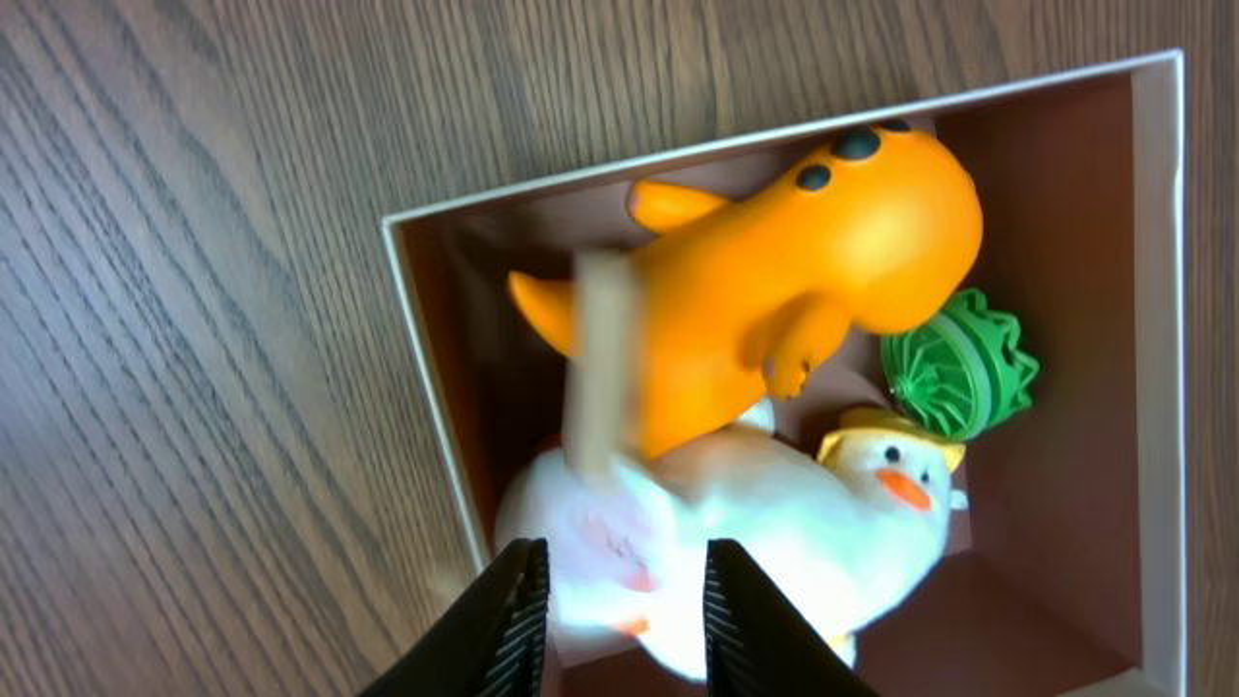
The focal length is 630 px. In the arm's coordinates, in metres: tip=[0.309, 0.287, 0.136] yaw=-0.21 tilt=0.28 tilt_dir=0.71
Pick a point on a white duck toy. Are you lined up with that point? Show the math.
White duck toy: pixel (777, 523)
Where the gripper would land: (549, 363)
Gap right in the picture ~ 0.058 m
Gap up in the picture ~ -0.031 m
Picture right, in the arm's axes = (cos(yaw), sin(yaw)) = (cos(-0.21), sin(-0.21)) = (0.978, -0.208)
Picture up, in the arm's axes = (-sin(yaw), cos(yaw)) = (0.208, 0.978)
Move = gap right * picture right + gap up * picture up = 0.058 * (0.978, -0.208) + (-0.031) * (0.208, 0.978) = (0.050, -0.042) m
New position = tip + move = (0.309, 0.287) + (0.050, -0.042) = (0.359, 0.245) m
Length of the move = sqrt(0.050**2 + (-0.042)**2) = 0.065 m
Lined up (within 0.02 m)? 0.065 >= 0.02, so no
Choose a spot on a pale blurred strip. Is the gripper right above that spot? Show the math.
Pale blurred strip: pixel (604, 368)
Where the gripper would land: (549, 363)
Gap right in the picture ~ 0.010 m
Gap up in the picture ~ 0.013 m
Picture right, in the arm's axes = (cos(yaw), sin(yaw)) = (cos(-0.21), sin(-0.21)) = (0.978, -0.208)
Picture up, in the arm's axes = (-sin(yaw), cos(yaw)) = (0.208, 0.978)
Move = gap right * picture right + gap up * picture up = 0.010 * (0.978, -0.208) + 0.013 * (0.208, 0.978) = (0.012, 0.011) m
New position = tip + move = (0.309, 0.287) + (0.012, 0.011) = (0.321, 0.298) m
Length of the move = sqrt(0.012**2 + 0.011**2) = 0.016 m
Lined up (within 0.02 m)? 0.016 < 0.02, so yes
